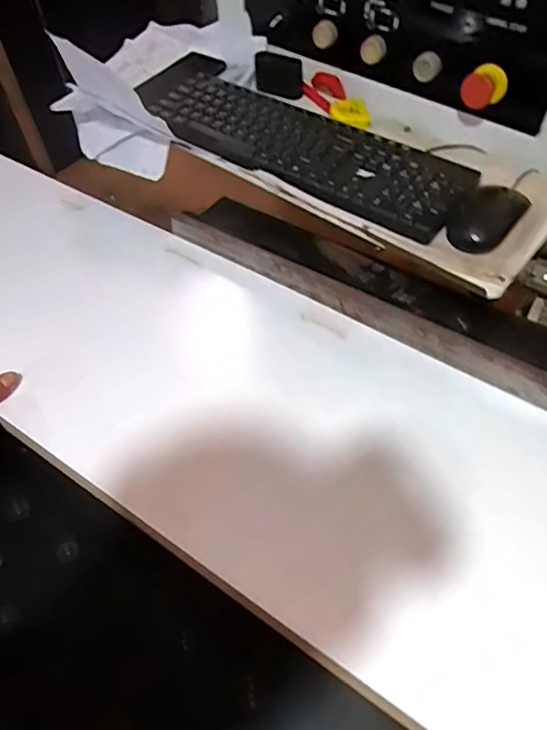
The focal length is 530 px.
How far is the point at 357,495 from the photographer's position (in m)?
0.52

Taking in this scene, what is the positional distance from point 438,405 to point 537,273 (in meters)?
0.97

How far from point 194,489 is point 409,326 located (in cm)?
29.6

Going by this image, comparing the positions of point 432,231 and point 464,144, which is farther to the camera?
point 464,144

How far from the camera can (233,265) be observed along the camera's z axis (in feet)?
2.23

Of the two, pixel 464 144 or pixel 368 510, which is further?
pixel 464 144

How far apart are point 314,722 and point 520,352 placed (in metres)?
0.40

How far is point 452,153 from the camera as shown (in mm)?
656

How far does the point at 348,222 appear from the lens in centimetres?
58.9

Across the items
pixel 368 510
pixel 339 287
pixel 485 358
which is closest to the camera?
pixel 368 510

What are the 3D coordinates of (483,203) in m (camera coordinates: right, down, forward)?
(0.223, -0.171, 0.565)

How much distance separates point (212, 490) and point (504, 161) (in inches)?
20.63

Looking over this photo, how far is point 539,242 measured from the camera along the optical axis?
562 mm

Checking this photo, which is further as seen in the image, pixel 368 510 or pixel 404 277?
pixel 404 277

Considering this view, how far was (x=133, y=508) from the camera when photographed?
500 millimetres

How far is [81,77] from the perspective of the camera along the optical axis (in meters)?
0.73

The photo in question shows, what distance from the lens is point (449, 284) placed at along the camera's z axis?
561 mm

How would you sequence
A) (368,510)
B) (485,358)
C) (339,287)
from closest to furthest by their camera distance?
(368,510) → (485,358) → (339,287)

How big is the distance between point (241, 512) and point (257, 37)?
0.73m

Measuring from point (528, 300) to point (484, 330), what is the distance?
97.0 centimetres

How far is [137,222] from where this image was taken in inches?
30.19

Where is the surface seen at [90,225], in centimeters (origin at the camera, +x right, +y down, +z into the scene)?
(-27.6, -21.0, 80.1)

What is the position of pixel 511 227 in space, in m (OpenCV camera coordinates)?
(0.254, -0.146, 0.568)
